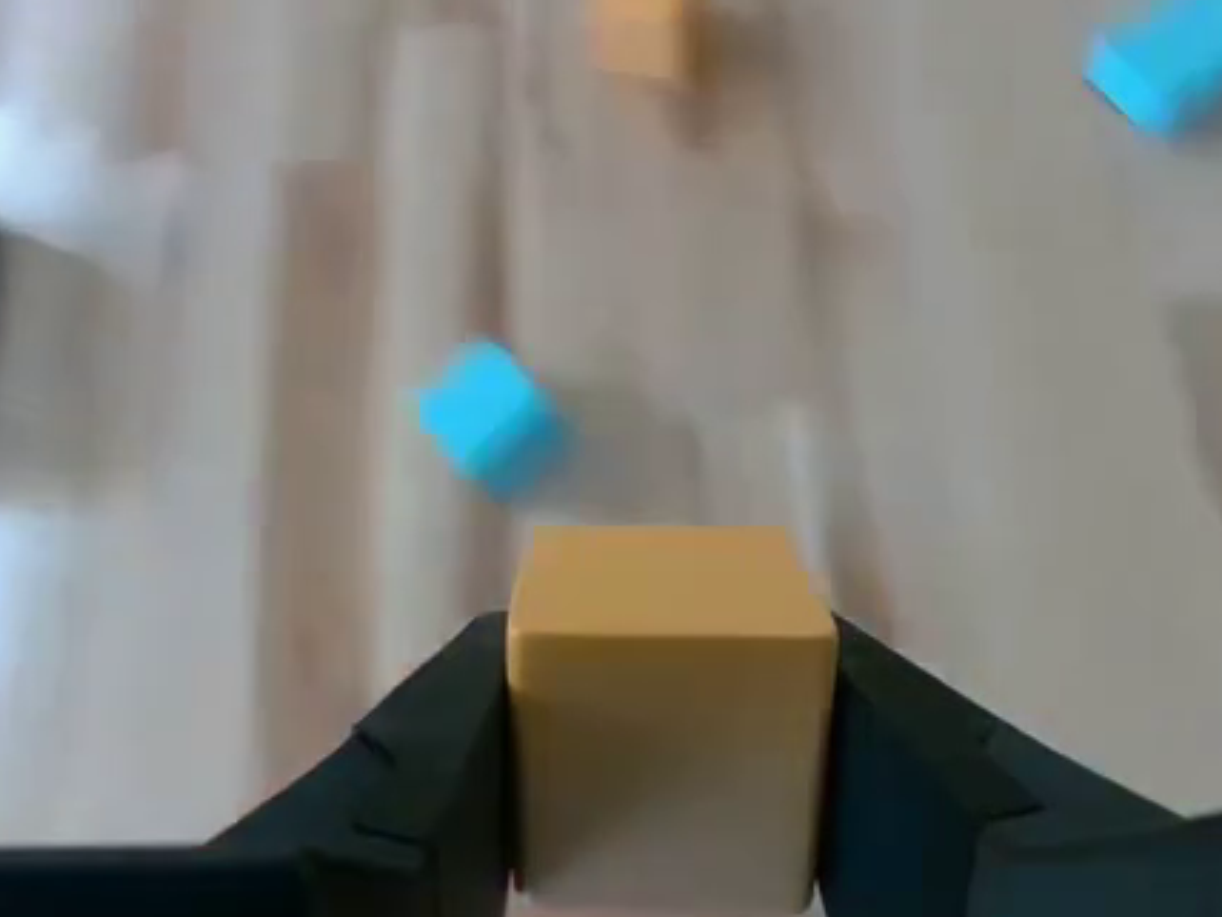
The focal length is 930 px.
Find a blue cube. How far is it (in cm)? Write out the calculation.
Location: (489, 418)
Endpoints: (443, 371), (544, 472)
Apparent size = sqrt((544 - 443)^2 + (472 - 371)^2) = 143 px
Actual size ≈ 4.2 cm
Distance = focal length * actual size / apparent size = 930 * 4.2 / 143 = 27.3 cm
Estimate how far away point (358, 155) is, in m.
0.327
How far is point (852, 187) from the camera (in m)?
0.276
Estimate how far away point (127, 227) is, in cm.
34.6
